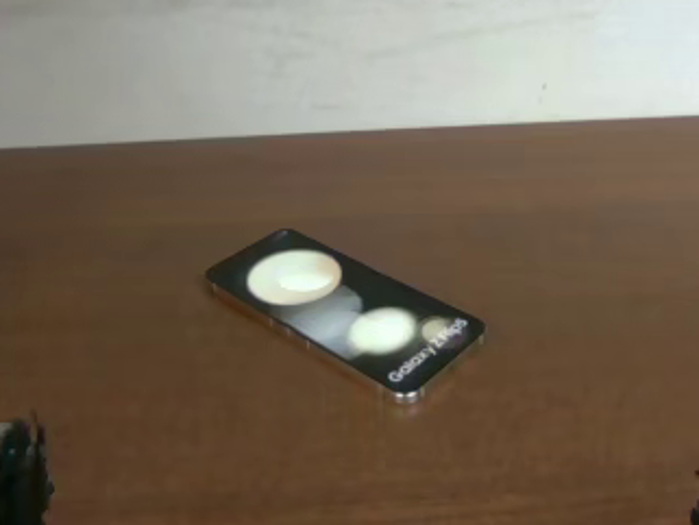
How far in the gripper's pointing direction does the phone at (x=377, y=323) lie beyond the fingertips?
Approx. 0.249 metres.

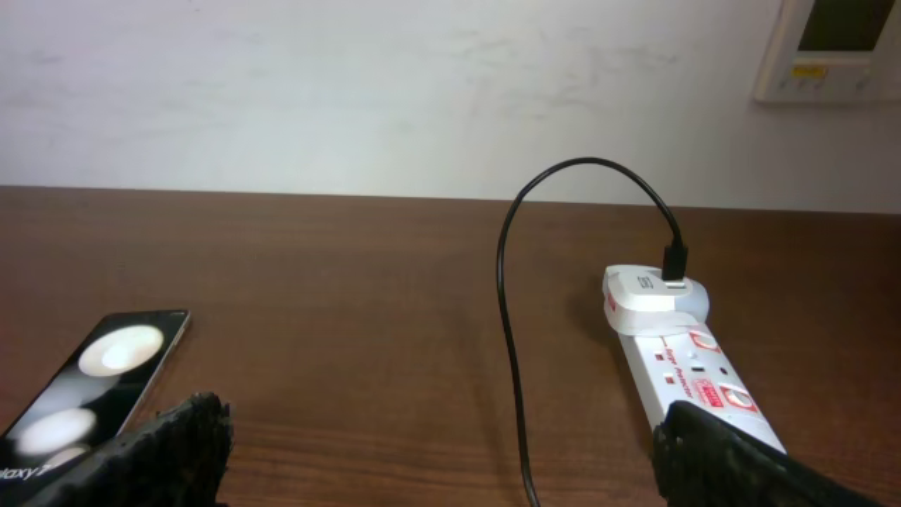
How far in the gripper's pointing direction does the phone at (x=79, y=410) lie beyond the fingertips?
Approx. 0.156 metres.

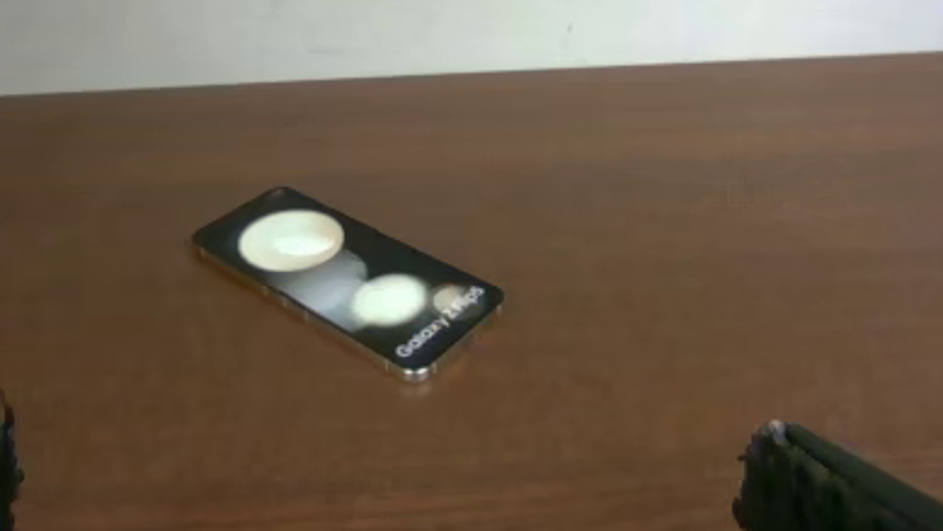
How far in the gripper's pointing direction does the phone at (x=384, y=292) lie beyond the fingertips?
Approx. 0.249 metres.

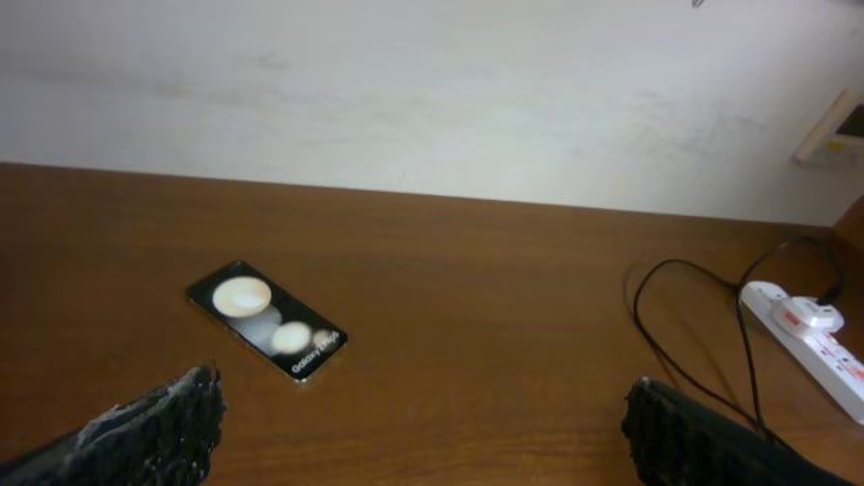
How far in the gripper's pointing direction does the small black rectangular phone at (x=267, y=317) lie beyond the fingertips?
Approx. 0.288 metres.

